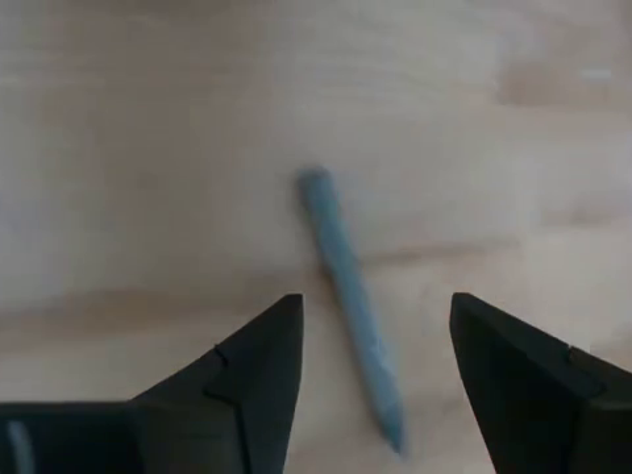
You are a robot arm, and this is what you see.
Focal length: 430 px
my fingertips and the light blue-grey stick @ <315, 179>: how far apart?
43 millimetres
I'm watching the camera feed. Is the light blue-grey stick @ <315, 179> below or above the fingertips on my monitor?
above
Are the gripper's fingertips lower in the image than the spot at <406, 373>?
no
